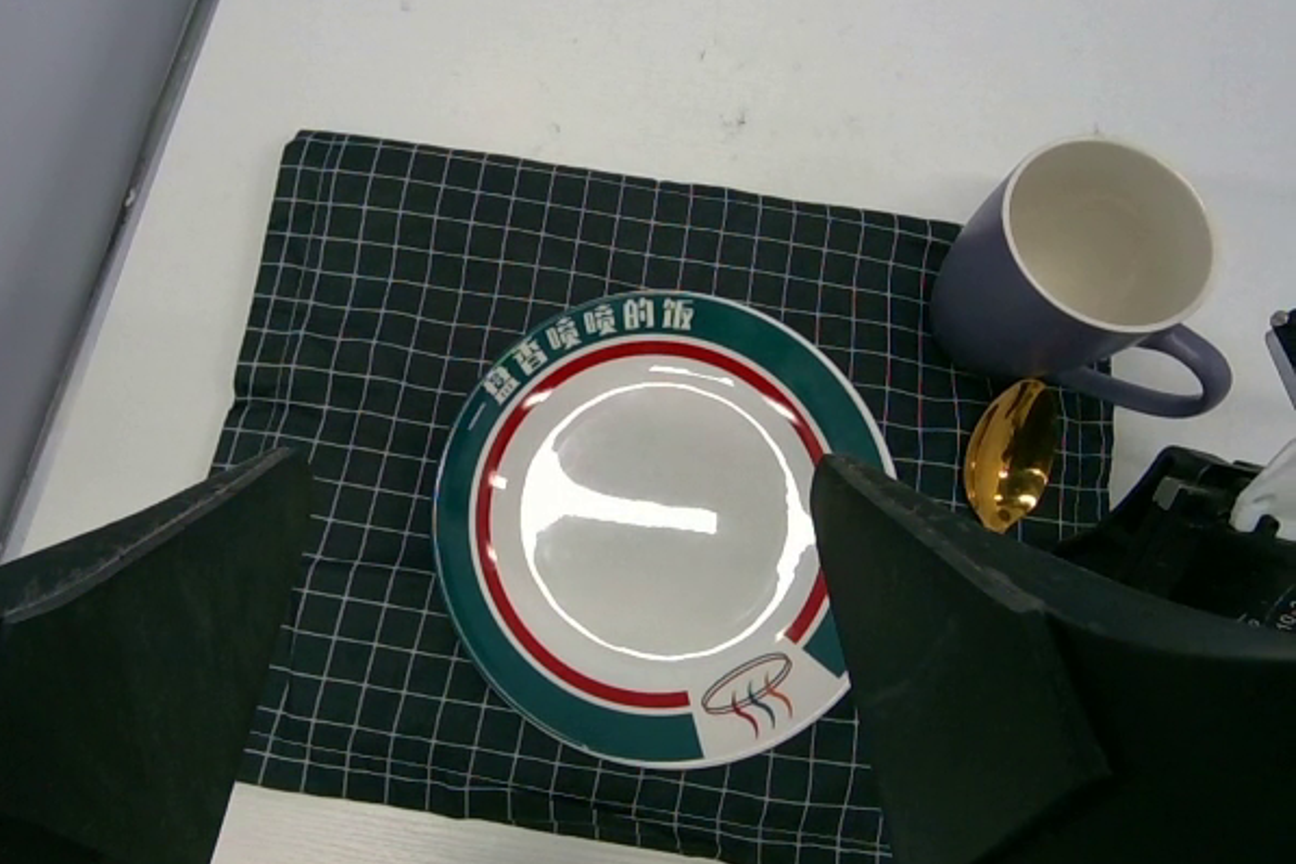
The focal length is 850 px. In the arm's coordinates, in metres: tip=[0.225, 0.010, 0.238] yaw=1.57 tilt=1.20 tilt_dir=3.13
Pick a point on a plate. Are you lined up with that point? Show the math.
Plate: at (628, 558)
Going straight down, the gripper lands at: (562, 574)
Offset right in the picture ≈ 0.028 m
Offset up in the picture ≈ 0.006 m
Picture right, in the arm's axes = (cos(yaw), sin(yaw)) = (cos(1.57), sin(1.57)) = (0.001, 1.000)
Picture up, in the arm's axes = (-sin(yaw), cos(yaw)) = (-1.000, 0.001)
Move = offset right × picture right + offset up × picture up = 0.028 × (0.001, 1.000) + 0.006 × (-1.000, 0.001) = (-0.006, 0.028) m
New position = tip + move = (0.225, 0.010) + (-0.006, 0.028) = (0.219, 0.038) m
Distance to move = √((-0.006)² + 0.028²) = 0.029 m
Lined up (within 0.02 m)? 0.029 ≥ 0.02, so no
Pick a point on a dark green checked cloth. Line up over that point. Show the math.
Dark green checked cloth: at (415, 259)
Going straight down, the gripper lands at: (562, 574)
Offset right in the picture ≈ -0.071 m
Offset up in the picture ≈ 0.143 m
Picture right, in the arm's axes = (cos(yaw), sin(yaw)) = (cos(1.57), sin(1.57)) = (0.001, 1.000)
Picture up, in the arm's axes = (-sin(yaw), cos(yaw)) = (-1.000, 0.001)
Move = offset right × picture right + offset up × picture up = -0.071 × (0.001, 1.000) + 0.143 × (-1.000, 0.001) = (-0.143, -0.071) m
New position = tip + move = (0.225, 0.010) + (-0.143, -0.071) = (0.082, -0.061) m
Distance to move = √((-0.143)² + (-0.071)²) = 0.160 m
Lined up before the move (within 0.02 m)? 0.160 ≥ 0.02, so no
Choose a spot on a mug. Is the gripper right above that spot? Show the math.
Mug: at (1082, 261)
Going straight down, the gripper lands at: (562, 574)
Offset right in the picture ≈ 0.215 m
Offset up in the picture ≈ 0.123 m
Picture right, in the arm's axes = (cos(yaw), sin(yaw)) = (cos(1.57), sin(1.57)) = (0.001, 1.000)
Picture up, in the arm's axes = (-sin(yaw), cos(yaw)) = (-1.000, 0.001)
Move = offset right × picture right + offset up × picture up = 0.215 × (0.001, 1.000) + 0.123 × (-1.000, 0.001) = (-0.123, 0.215) m
New position = tip + move = (0.225, 0.010) + (-0.123, 0.215) = (0.102, 0.225) m
Distance to move = √((-0.123)² + 0.215²) = 0.248 m
Lined up (within 0.02 m)? 0.248 ≥ 0.02, so no
